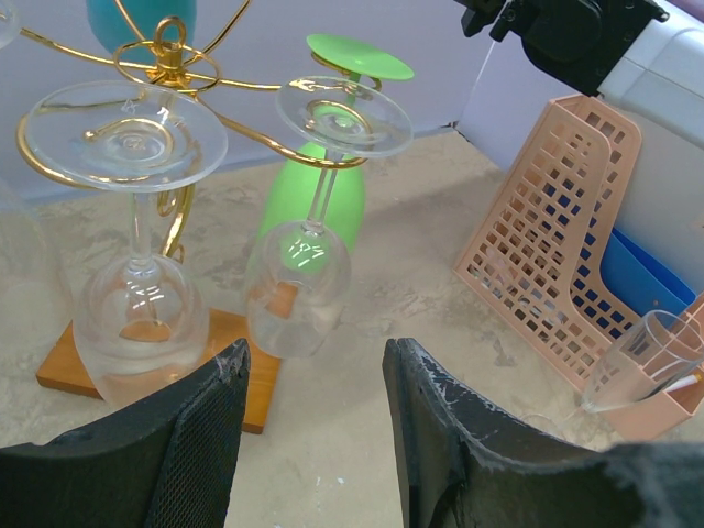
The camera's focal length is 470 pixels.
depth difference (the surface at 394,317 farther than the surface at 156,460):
531 mm
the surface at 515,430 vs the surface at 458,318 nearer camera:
the surface at 515,430
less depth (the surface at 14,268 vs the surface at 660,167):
the surface at 14,268
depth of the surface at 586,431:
555 mm
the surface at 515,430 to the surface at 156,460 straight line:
59 mm
